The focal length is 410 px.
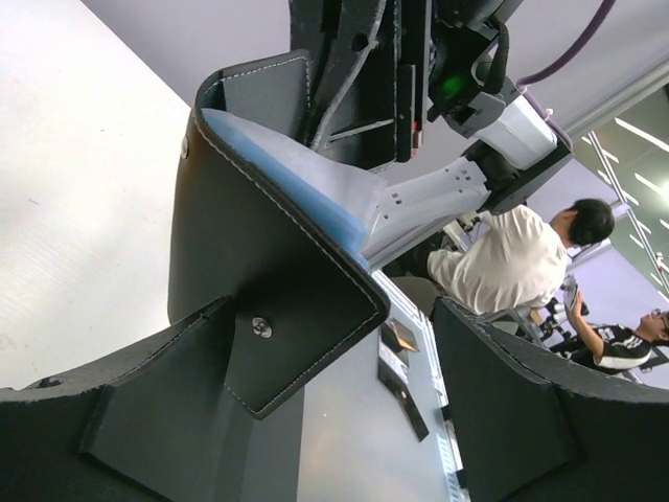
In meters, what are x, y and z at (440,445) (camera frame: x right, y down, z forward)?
(0.183, 0.328, 0.715)

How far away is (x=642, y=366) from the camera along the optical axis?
2.740 metres

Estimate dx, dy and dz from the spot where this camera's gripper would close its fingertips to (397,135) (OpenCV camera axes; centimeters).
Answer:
(3.5, -8.3, 7.1)

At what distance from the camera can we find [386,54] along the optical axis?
0.655 ft

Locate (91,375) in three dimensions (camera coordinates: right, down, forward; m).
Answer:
(-0.047, 0.023, 0.077)

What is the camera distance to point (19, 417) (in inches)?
1.93

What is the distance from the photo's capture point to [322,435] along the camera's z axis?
47.4 cm

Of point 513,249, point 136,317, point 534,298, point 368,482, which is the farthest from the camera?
point 534,298

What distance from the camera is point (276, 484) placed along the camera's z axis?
14.91 inches

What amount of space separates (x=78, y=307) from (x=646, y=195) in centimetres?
452.5

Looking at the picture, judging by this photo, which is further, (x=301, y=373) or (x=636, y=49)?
(x=636, y=49)

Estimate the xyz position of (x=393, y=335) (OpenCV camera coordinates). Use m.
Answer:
(0.112, 0.152, 0.804)

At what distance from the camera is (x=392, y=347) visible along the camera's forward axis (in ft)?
2.531

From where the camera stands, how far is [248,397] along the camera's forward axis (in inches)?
5.88

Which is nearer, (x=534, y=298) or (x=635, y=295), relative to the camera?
(x=534, y=298)

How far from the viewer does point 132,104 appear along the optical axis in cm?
53.8

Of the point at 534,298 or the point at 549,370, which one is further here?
the point at 534,298

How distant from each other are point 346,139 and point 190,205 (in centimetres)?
10.0

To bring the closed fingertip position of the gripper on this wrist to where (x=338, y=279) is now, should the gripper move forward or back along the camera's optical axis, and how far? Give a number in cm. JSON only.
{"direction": "back", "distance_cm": 3.7}

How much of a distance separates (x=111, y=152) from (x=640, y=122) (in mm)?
4789

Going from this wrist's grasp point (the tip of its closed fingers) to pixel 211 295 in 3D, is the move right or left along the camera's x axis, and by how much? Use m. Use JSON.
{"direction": "left", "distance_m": 0.041}

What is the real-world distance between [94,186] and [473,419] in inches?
16.72

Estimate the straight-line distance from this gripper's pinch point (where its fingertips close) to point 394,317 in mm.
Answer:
725

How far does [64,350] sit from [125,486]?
27.5 cm

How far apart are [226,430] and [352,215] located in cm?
31.9

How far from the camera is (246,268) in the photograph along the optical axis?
12.5 centimetres

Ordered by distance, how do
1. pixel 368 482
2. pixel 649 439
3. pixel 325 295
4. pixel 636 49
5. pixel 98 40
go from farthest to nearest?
pixel 636 49 → pixel 98 40 → pixel 368 482 → pixel 325 295 → pixel 649 439
